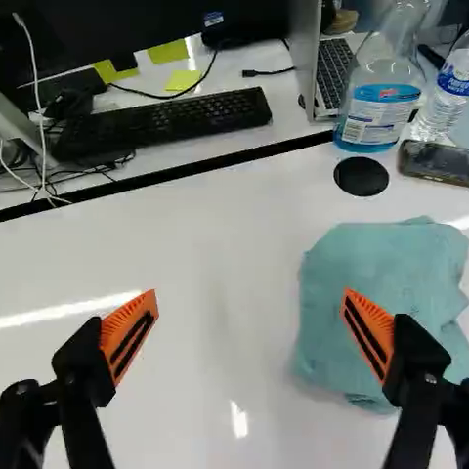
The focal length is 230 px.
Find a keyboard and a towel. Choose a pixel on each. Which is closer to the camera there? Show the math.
Keyboard: at (169, 118), depth ~ 47.7 cm
Towel: at (398, 279), depth ~ 27.6 cm
Depths: 27.6 < 47.7
Closer to the camera: towel
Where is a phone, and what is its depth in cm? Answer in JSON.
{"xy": [451, 166], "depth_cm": 38.2}
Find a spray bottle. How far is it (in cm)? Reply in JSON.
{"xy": [379, 98], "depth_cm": 33.7}
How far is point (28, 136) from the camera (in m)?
0.41
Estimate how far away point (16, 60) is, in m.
0.36
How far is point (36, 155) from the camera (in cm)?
43.6
